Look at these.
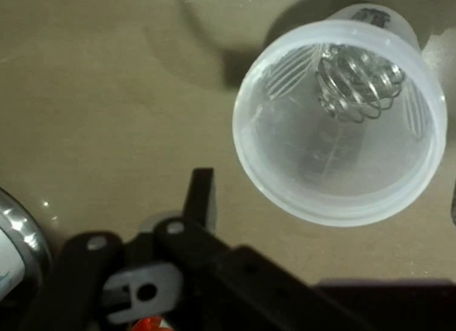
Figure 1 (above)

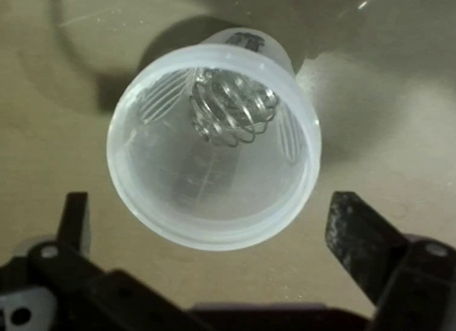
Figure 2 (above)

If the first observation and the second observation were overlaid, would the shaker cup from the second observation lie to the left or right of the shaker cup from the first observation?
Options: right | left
left
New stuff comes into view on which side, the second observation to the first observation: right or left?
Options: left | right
left
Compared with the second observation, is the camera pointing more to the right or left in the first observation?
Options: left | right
left
